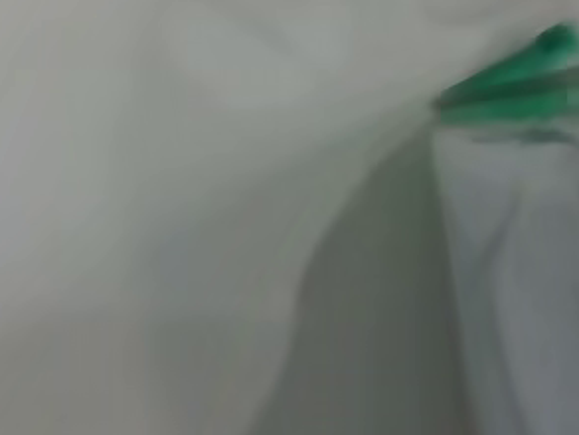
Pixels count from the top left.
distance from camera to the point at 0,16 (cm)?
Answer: 32.4
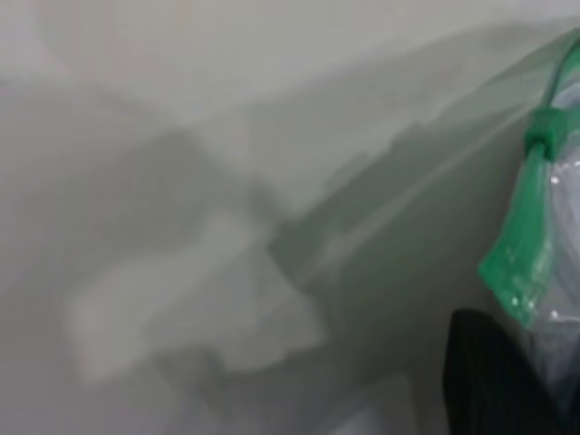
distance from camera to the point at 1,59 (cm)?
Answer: 10.2
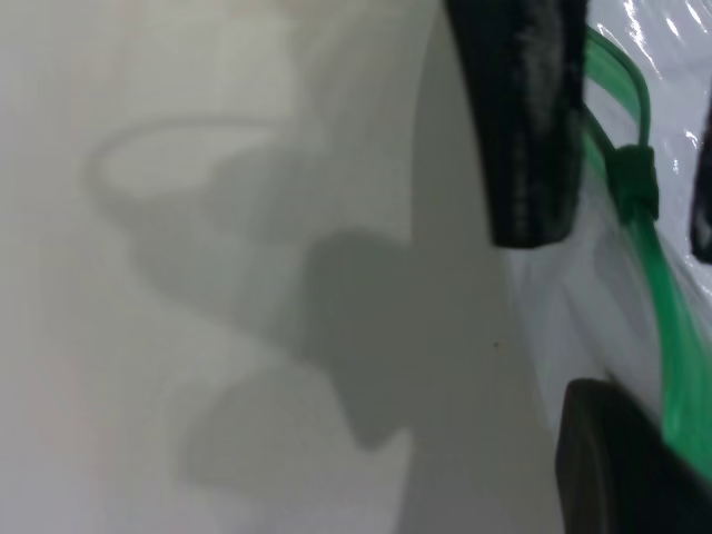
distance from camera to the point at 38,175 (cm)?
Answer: 21.5
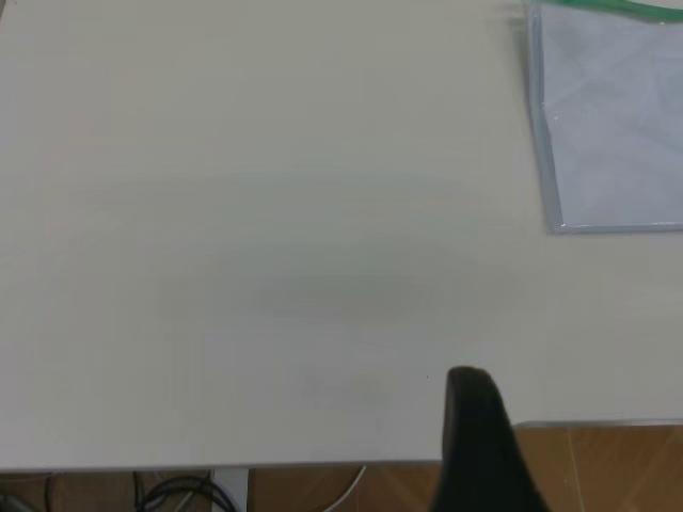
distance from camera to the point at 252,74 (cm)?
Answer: 55.3
